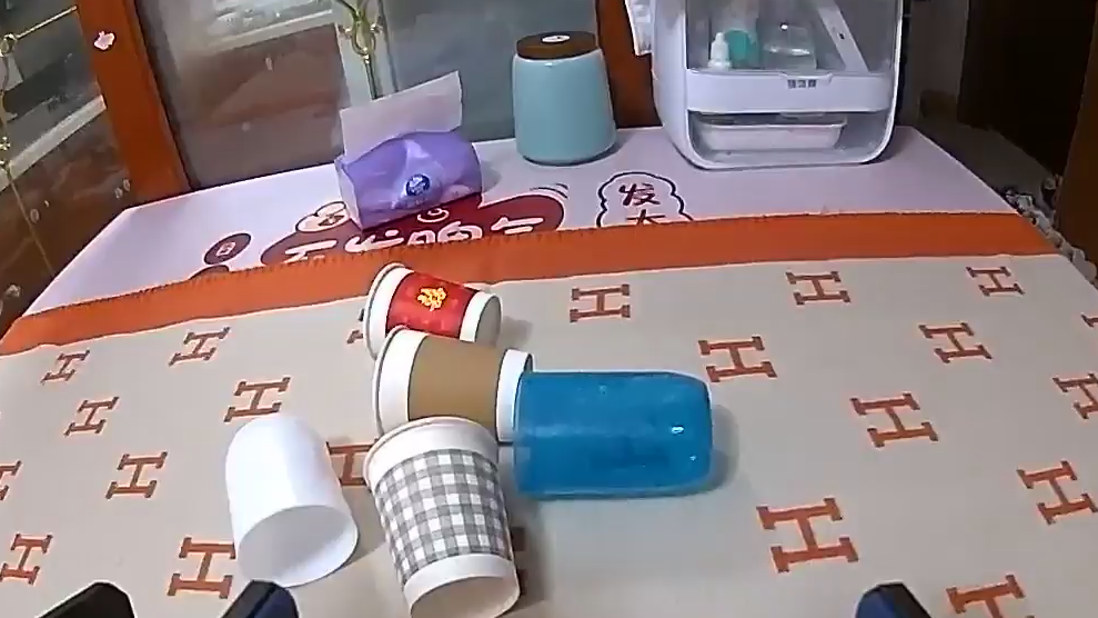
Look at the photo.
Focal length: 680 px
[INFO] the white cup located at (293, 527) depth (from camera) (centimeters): 31.9
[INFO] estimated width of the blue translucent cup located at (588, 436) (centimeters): 6.5
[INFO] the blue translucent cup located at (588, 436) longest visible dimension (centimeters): 10.1
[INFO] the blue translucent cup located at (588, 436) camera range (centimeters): 34.4
